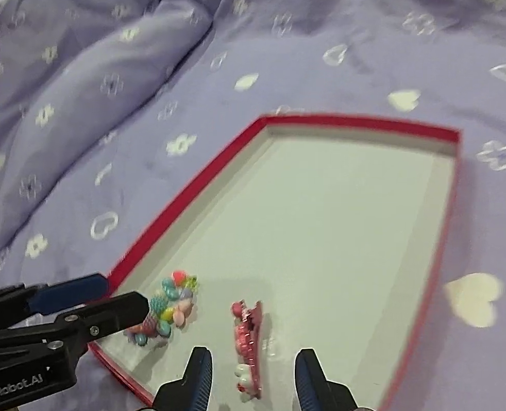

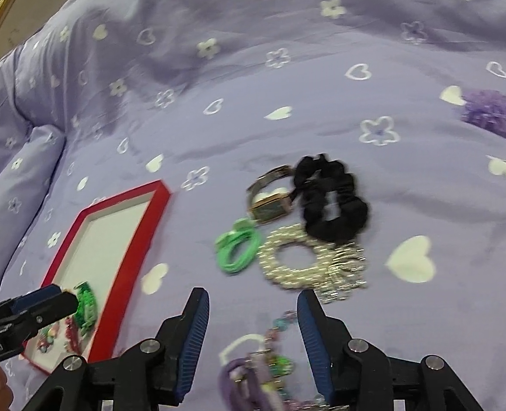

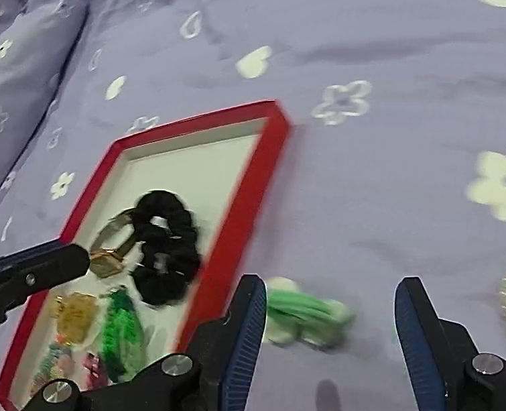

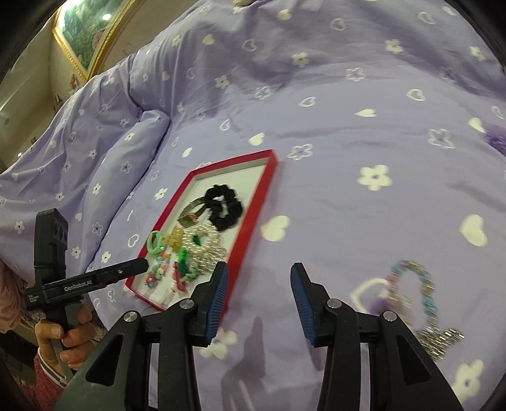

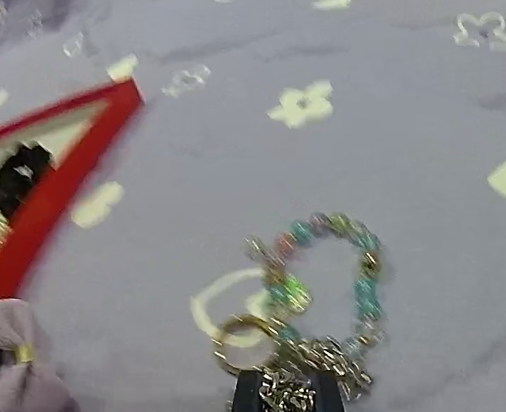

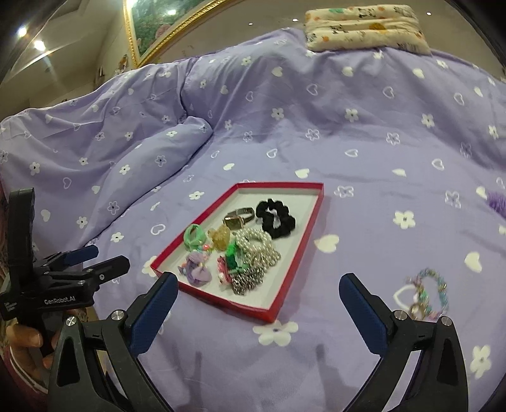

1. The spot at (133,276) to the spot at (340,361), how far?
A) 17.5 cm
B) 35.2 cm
B)
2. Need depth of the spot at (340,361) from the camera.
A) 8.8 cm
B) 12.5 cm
B)
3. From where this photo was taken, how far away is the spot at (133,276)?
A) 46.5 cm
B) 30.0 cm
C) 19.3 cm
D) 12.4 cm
B)
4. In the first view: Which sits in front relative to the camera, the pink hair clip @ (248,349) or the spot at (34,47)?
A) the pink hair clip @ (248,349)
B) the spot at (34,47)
A)
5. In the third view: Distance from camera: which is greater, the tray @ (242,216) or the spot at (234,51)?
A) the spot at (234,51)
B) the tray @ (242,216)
A)
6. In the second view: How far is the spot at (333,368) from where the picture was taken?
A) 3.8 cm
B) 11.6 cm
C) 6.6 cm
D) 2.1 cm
C)
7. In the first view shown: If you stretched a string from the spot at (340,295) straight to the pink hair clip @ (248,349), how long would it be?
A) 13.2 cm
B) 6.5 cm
B)
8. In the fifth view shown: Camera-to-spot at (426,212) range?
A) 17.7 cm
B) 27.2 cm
A)
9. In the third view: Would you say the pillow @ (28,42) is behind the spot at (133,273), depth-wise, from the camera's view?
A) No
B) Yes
B)
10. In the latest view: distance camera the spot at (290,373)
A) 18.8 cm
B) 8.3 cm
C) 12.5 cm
C)
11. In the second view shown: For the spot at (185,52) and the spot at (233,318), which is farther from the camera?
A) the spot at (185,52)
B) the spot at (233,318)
A)
